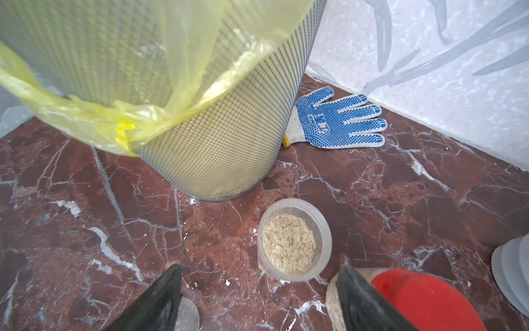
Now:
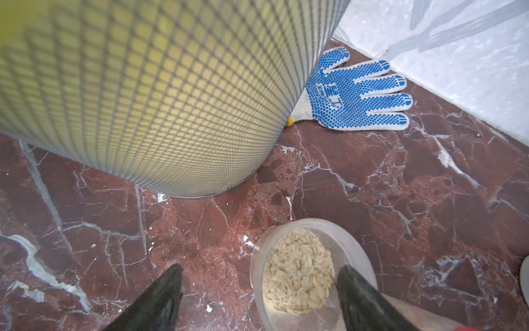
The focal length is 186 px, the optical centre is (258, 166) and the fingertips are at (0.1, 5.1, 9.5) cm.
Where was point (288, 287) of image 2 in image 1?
[284, 257]
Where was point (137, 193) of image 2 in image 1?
[175, 198]
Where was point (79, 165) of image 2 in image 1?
[136, 179]
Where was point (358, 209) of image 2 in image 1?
[344, 208]
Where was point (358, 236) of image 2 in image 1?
[345, 230]
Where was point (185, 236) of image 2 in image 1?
[209, 229]
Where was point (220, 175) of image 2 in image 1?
[234, 180]
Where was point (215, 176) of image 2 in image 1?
[231, 181]
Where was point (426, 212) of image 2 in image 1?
[402, 211]
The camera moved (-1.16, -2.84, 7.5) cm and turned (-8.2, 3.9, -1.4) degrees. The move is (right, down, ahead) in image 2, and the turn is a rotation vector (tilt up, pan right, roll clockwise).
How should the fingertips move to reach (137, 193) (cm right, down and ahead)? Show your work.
In image 1: (175, 198)
Lens distortion: small
Corrected for the turn = (175, 198) rotated by (8.2, -3.9, 1.4) degrees = (160, 169)
Disparity in y = 169 - 193 = -24 px
Pixels from centre = 169 - 166 = 3 px
Depth = (focal length × move down - pixels from centre × move ahead) / disparity = (186 × (-2.84) - 3 × 7.5) / (-24) = (-528.24 - 22.5) / (-24) = -550.74 / (-24) = 22.9 cm
Right of the camera ≈ -14.9 cm
Down from the camera ≈ 3.0 cm
Offset = (right, down, depth) - fingertips = (-14.9, 3.0, 22.9) - (0.1, 5.1, 9.5) = (-15.0, -2.1, 13.4) cm
Is that point where the fingertips would close? no
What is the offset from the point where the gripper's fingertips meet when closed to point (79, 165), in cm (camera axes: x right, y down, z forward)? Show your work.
In image 1: (136, 179)
Lens distortion: small
Corrected for the turn = (136, 179) rotated by (8.2, -3.9, 1.4) degrees = (117, 149)
Disparity in x = 117 - 79 = 38 px
Pixels from centre = 117 - 258 = -141 px
Depth = (focal length × move right - pixels from centre × move ahead) / disparity = (186 × (-1.16) - (-141) × 7.5) / 38 = (-215.76 - (-1057.5)) / 38 = 841.74 / 38 = 22.2 cm
Right of the camera = (x - centre x) × depth / focal length = (79 - 258) × 22.2 / 186 = -21.4 cm
Down from the camera = (y - centre y) × depth / focal length = (165 - 166) × 22.2 / 186 = -0.1 cm
Offset = (right, down, depth) - fingertips = (-21.4, -0.1, 22.2) - (0.1, 5.1, 9.5) = (-21.5, -5.2, 12.7) cm
Is that point where the fingertips would close? no
